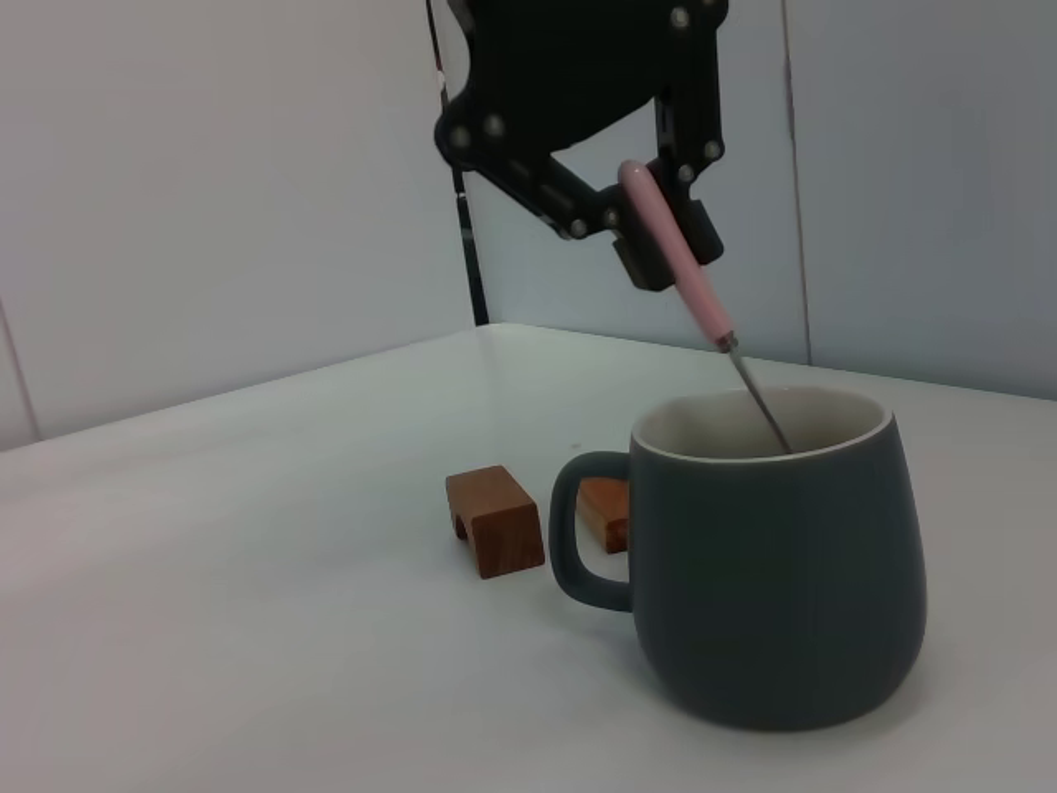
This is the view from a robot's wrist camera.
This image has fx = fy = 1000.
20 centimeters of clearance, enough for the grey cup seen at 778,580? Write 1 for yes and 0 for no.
1
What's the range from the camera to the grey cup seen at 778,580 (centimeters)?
Somewhere near 28.6 centimeters.
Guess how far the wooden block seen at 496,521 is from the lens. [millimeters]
Estimated at 429 millimeters.
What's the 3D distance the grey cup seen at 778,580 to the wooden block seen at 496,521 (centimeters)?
Around 16.7 centimeters, point to point.
